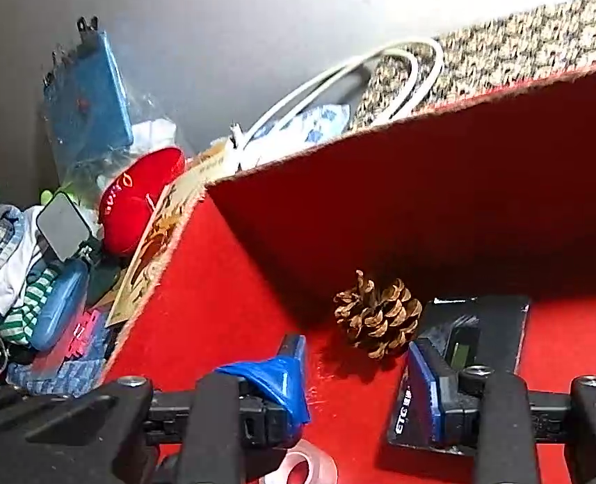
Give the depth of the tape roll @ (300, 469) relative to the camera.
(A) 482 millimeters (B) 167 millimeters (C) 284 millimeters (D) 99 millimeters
(C) 284 millimeters

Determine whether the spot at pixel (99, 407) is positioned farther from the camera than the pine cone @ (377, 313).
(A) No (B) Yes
(A) No

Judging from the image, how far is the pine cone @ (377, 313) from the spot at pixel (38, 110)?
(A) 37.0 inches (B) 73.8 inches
(A) 37.0 inches

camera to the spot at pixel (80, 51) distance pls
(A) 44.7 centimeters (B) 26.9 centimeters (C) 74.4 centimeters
(C) 74.4 centimeters

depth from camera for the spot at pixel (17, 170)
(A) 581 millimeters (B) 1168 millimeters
(B) 1168 millimeters

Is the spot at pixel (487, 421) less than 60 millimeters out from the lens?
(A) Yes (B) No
(B) No

